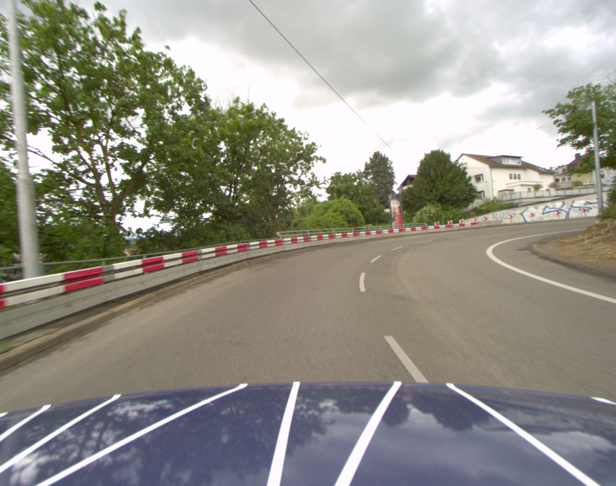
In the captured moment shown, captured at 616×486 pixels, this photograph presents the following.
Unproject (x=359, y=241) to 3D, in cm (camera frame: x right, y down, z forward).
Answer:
(458, -15, 2696)

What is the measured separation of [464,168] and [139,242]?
53.8 m

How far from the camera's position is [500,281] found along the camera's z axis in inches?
370

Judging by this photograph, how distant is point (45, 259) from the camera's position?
11.4 m

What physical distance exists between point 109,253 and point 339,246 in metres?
15.6

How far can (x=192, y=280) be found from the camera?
9.53 m

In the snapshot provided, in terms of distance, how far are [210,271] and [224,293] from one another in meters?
2.77

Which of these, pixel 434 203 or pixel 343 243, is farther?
pixel 434 203

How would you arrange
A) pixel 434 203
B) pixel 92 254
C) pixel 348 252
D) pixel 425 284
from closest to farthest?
pixel 92 254 < pixel 425 284 < pixel 348 252 < pixel 434 203

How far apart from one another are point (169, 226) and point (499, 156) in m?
54.2

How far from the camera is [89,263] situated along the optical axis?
296 inches

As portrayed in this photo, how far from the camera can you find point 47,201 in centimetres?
779

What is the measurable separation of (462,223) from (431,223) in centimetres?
474

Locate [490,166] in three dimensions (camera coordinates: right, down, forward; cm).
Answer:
(2870, -1205, 4792)

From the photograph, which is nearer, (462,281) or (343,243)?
(462,281)

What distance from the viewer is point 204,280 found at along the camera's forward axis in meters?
9.15

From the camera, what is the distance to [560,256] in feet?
45.3

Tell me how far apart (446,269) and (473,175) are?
4625 cm

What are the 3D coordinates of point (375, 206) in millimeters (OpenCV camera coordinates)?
(15539, -8721, 70669)

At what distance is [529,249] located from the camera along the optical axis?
1814 cm

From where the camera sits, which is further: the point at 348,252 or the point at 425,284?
the point at 348,252

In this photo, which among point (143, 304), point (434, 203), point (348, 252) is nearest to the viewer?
point (143, 304)

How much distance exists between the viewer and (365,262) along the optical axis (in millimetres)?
14206
